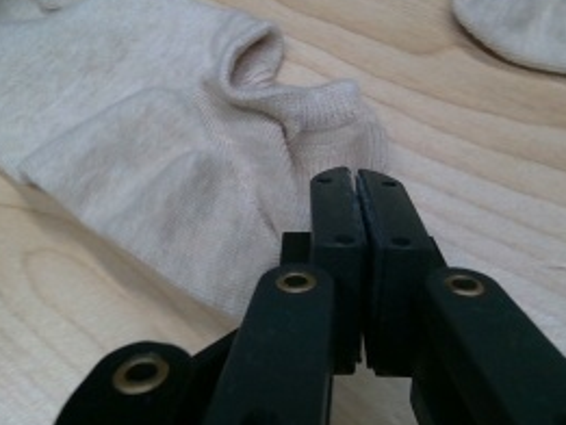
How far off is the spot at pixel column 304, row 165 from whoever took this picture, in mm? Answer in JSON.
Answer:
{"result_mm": 113}
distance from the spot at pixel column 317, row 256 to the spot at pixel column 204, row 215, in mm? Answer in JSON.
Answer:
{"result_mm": 38}
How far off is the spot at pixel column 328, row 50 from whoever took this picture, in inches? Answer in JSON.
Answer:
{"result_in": 5.8}
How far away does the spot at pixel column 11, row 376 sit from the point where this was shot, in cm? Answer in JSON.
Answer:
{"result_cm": 11.0}
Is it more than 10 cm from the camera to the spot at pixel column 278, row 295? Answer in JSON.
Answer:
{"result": false}
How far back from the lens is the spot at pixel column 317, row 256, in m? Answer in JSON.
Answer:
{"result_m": 0.074}
